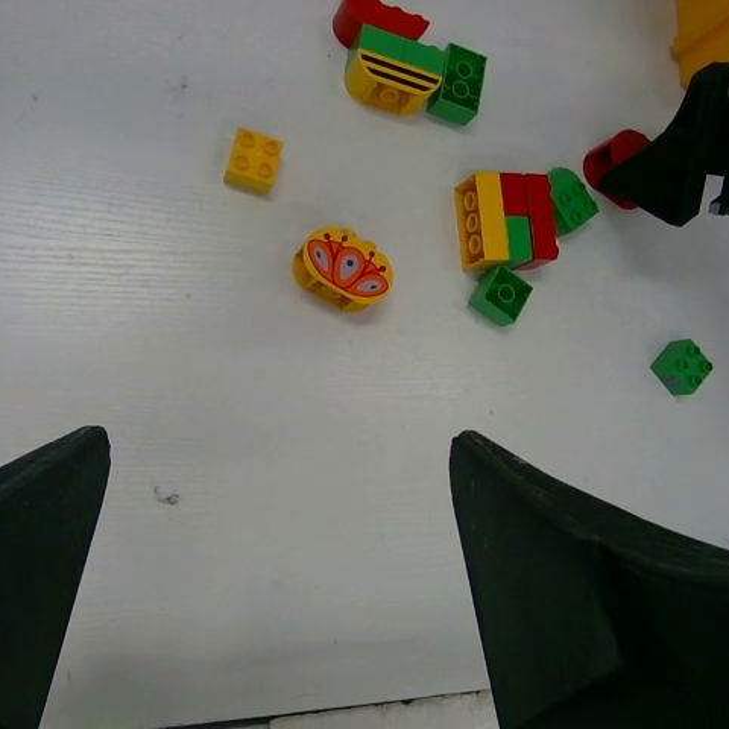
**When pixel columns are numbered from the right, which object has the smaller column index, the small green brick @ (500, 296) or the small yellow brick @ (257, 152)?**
the small green brick

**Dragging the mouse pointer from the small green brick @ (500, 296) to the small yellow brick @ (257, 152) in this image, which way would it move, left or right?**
left

